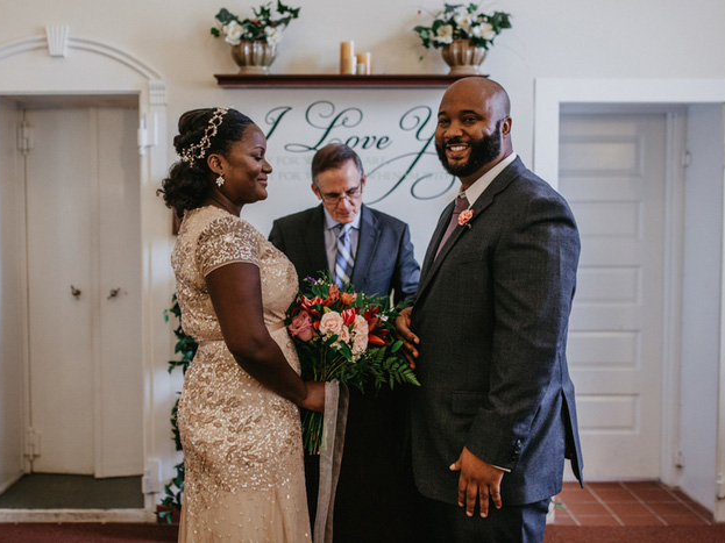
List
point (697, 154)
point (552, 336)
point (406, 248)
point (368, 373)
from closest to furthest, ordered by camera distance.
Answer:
point (552, 336), point (368, 373), point (406, 248), point (697, 154)

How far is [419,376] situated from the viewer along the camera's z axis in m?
1.86

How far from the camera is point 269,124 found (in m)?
3.57

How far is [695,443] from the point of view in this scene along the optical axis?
395 centimetres

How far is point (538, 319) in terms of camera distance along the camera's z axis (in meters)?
1.58

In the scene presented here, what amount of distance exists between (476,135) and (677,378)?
10.00 feet

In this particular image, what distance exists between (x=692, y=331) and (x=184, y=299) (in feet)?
10.8

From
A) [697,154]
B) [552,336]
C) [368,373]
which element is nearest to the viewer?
[552,336]

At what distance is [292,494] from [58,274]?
2850 mm

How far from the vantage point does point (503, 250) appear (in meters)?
1.65

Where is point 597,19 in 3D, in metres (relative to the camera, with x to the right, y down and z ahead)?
(1.29, -1.39, 3.59)

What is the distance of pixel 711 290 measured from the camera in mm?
3759

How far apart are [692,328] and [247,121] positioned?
128 inches

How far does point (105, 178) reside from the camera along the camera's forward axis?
4.01m

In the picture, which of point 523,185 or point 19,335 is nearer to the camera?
point 523,185

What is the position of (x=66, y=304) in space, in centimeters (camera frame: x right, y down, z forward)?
(-186, 21, 409)

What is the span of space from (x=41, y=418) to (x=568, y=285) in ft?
12.0

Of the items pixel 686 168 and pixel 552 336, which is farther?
pixel 686 168

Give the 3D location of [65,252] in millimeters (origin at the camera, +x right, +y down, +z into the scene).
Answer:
(-1857, -116, 4059)

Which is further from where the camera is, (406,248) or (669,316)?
(669,316)

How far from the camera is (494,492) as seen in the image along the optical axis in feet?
5.43

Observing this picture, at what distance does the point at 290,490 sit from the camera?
1873 millimetres

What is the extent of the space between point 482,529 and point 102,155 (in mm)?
3284
